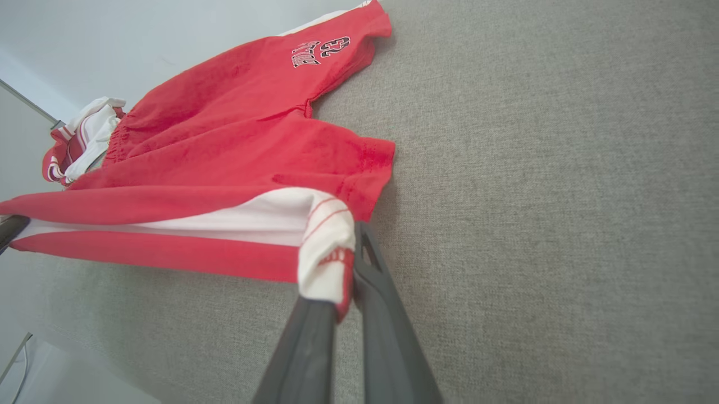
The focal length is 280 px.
How long would a straight line from the spot at pixel <640, 141> to the spot at pixel <561, 186> be?
A) 27 millimeters
B) 44 millimeters
Answer: B) 44 millimeters
How long would a straight line from the spot at pixel <489, 169> to the spot at pixel <451, 285> be?
A) 31 millimeters
B) 46 millimeters
C) 68 millimeters
D) 21 millimeters
Answer: C) 68 millimeters
How long would a straight line from the spot at pixel <626, 329> to the spot at pixel <300, 107> be?
A) 241 millimeters
B) 162 millimeters
Answer: A) 241 millimeters
What's the z-distance of the spot at pixel <561, 186> from the camera?
A) 133 millimeters
B) 72 millimeters
Answer: A) 133 millimeters
Tell me the distance from the viewpoint to the spot at pixel <489, 169>.
A) 69 millimeters
B) 15 millimeters
C) 32 millimeters
D) 151 millimeters
Answer: D) 151 millimeters
What's the depth to the spot at pixel <451, 285>?
A) 132 millimeters
B) 18 millimeters
C) 34 millimeters
D) 67 millimeters
Answer: A) 132 millimeters
